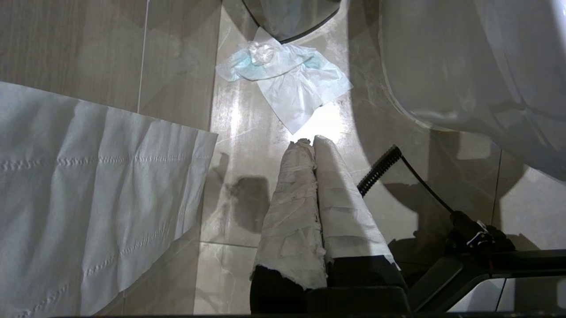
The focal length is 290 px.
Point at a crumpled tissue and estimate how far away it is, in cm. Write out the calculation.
Pixel: (287, 73)
Edge pixels: (247, 46), (322, 105)
Size in pixels = √((322 - 247)² + (105 - 46)²) = 95 px
Physical size ≈ 19.1 cm
Distance from the camera = focal length × physical size / size in pixels = 290 × 19.1 / 95 = 58.3 cm
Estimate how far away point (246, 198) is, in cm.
58.1
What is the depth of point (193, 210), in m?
0.279
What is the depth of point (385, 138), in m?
0.582
